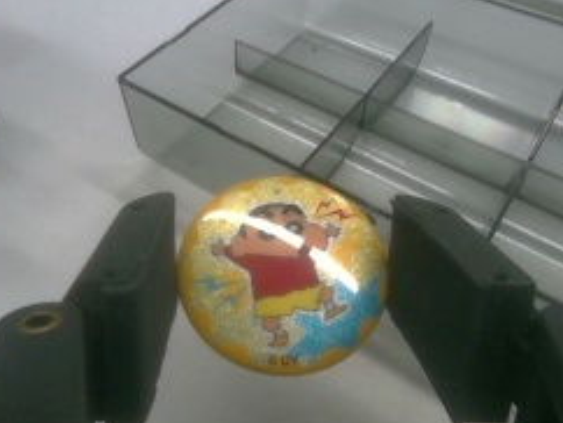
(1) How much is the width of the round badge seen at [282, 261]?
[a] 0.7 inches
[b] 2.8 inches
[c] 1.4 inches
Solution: [c]
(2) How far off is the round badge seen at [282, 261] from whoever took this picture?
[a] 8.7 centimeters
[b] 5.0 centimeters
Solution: [a]
